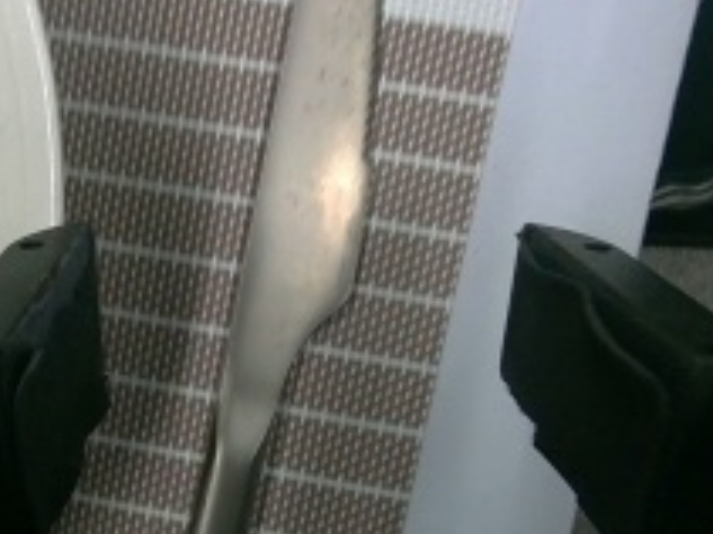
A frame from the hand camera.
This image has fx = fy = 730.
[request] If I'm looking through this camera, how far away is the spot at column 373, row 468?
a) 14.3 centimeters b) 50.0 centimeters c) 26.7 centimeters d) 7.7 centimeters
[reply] a)
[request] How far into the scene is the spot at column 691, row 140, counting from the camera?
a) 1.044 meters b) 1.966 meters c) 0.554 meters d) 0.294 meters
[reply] d)
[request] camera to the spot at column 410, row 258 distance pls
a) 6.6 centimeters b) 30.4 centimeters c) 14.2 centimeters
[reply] c)
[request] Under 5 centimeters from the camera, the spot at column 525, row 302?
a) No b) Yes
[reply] a)
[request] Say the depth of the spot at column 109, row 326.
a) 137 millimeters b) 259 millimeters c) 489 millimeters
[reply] a)
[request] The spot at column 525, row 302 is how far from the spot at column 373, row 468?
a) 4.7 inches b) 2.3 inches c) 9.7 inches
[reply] b)
